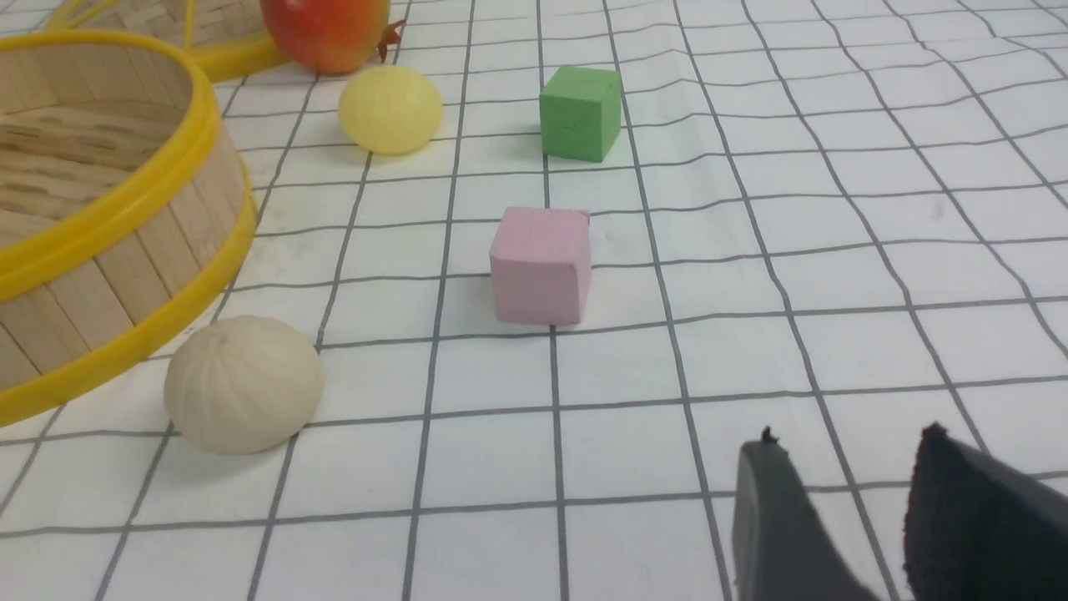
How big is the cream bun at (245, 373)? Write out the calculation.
True size ≈ 4.8 cm
Edge pixels: (235, 454), (253, 316)
Apparent size = √((253 - 235)² + (454 - 316)²) = 139 px
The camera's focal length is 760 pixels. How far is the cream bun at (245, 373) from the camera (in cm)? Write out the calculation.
Distance from the camera = focal length × true size / apparent size = 760 × 4.8 / 139 = 26.2 cm
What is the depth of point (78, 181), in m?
0.361
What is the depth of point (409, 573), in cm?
23.5
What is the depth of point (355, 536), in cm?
24.5
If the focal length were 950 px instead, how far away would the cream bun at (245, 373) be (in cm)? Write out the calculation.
Distance from the camera = focal length × true size / apparent size = 950 × 4.8 / 139 = 32.8 cm
